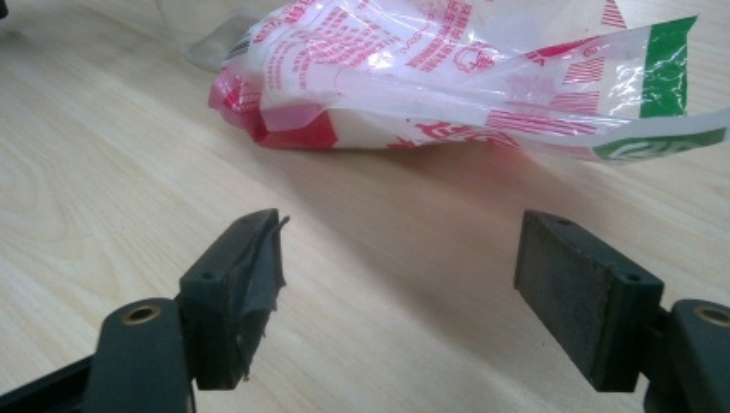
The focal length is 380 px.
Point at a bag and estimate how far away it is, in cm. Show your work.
Pixel: (448, 78)
Opposite edges: (214, 81), (687, 81)
Size in pixels = 687 - 214 = 473 px
Real size: about 17.4 cm
Distance = focal length * real size / size in pixels = 380 * 17.4 / 473 = 14.0 cm
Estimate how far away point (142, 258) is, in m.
0.161
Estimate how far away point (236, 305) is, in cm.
7.0
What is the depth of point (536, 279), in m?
0.092
